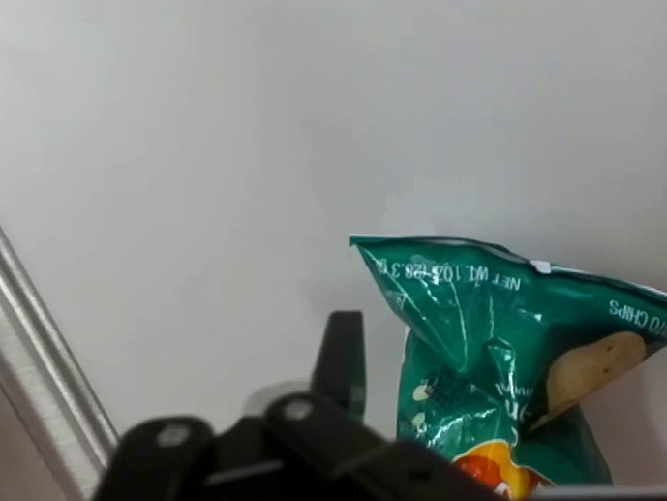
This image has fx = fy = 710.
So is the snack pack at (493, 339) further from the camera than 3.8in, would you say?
yes
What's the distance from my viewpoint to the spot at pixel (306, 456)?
4.0in
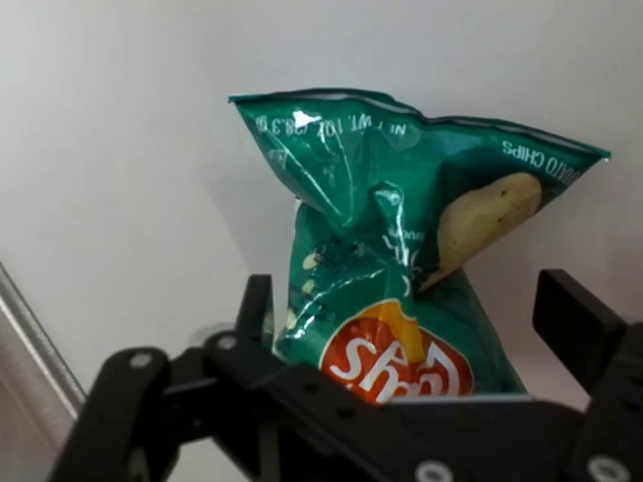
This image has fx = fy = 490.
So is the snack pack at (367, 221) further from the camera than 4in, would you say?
yes
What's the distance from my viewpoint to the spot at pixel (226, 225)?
8.9in
